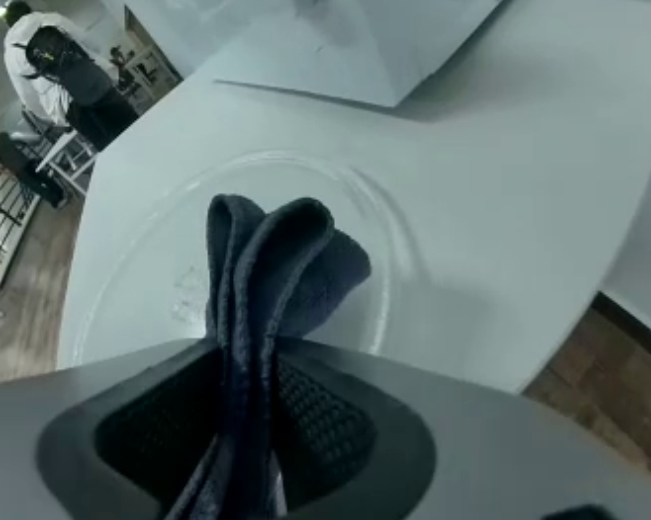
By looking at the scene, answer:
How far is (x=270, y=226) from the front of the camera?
3.93 inches

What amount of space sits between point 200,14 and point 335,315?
1.109ft

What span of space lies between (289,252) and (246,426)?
6.0 cm

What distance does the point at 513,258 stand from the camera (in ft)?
0.434

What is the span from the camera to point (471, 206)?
15.2 centimetres

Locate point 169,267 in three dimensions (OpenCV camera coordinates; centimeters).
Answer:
(-12.1, 1.0, 21.7)

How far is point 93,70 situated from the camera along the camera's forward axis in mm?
1091

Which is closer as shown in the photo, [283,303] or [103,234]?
[283,303]

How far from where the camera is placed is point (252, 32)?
0.211m

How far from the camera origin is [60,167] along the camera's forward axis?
1516 mm

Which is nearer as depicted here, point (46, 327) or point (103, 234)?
point (103, 234)

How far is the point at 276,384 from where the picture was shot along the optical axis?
9.6 cm

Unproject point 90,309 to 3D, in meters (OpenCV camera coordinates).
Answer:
(-0.218, 0.059, 0.234)

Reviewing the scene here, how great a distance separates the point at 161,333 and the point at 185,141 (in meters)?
0.288

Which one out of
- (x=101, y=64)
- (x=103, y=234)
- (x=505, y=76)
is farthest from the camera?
(x=101, y=64)

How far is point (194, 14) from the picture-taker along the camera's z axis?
0.825ft

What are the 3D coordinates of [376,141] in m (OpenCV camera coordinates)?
(0.039, -0.081, 0.202)

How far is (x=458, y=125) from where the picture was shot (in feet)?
0.592

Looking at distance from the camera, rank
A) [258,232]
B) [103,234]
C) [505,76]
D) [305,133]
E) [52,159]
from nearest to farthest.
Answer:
[258,232], [505,76], [305,133], [103,234], [52,159]

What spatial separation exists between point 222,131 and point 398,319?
0.296 metres

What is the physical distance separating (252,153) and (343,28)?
137mm

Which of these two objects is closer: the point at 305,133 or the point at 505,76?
the point at 505,76

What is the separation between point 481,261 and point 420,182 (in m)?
0.058
